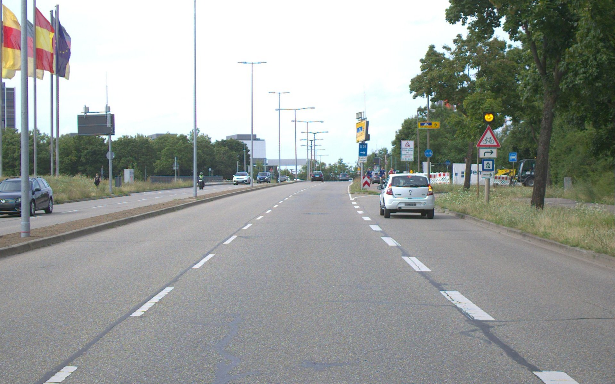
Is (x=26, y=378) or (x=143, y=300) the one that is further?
(x=143, y=300)

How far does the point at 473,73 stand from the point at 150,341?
47650 millimetres

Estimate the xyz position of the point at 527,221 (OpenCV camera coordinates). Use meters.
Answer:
(5.81, 0.86, 28.72)

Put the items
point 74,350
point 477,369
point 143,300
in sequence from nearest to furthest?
point 477,369 < point 74,350 < point 143,300

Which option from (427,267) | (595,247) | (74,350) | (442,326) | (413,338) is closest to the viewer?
(74,350)

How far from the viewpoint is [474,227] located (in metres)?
30.7

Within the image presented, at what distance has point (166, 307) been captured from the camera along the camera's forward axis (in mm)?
12635

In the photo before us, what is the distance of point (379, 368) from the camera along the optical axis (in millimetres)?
8777

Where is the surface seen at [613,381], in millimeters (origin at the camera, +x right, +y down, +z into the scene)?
(2325, 1454, 8295)

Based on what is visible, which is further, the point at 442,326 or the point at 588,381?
the point at 442,326

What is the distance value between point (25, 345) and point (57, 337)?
59cm

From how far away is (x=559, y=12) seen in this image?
29.9m

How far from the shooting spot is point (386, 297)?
45.6 ft

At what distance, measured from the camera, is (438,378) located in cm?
836

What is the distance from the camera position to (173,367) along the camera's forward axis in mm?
8751

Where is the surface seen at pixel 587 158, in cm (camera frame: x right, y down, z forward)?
(1587, -165, 6170)

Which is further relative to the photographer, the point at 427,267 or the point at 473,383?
the point at 427,267

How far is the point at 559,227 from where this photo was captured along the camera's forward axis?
25387mm

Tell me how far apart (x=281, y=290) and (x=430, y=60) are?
43812 mm

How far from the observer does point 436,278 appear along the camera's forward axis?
657 inches

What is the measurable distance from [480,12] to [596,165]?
1178 inches

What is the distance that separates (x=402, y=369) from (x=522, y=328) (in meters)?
2.76

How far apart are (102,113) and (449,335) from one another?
69.9 metres
